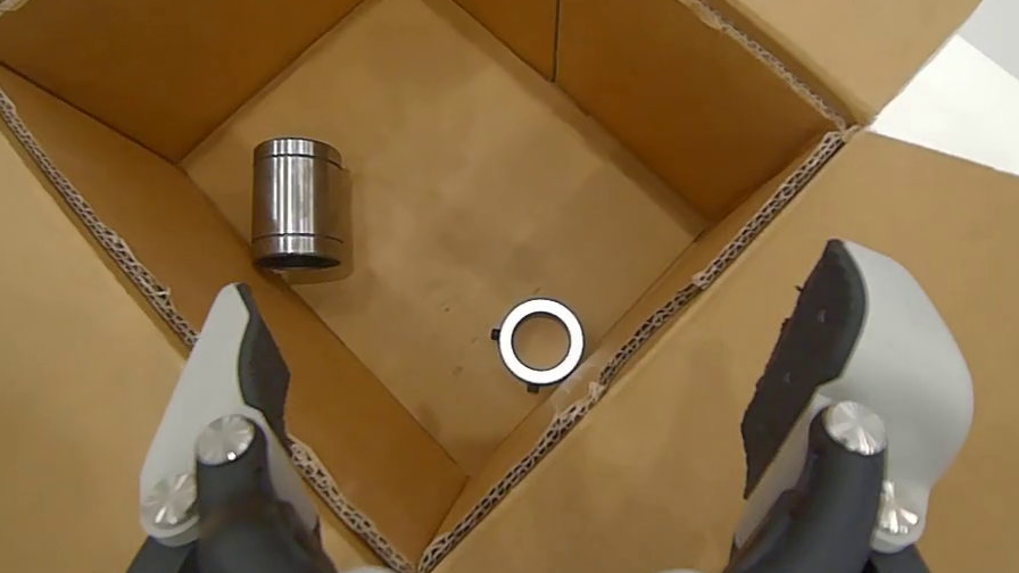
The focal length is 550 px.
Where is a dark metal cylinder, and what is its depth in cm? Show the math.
Position in the image: (297, 202)
Endpoints: (253, 205), (339, 205)
Span in the image = 339 - 253 = 86 px
Actual span ≈ 4.7 cm
Distance from the camera = focal length × actual span / span in the image = 550 × 4.7 / 86 = 30.1 cm
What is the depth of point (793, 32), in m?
0.20
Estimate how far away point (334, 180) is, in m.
0.33
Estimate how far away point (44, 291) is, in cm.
18.8
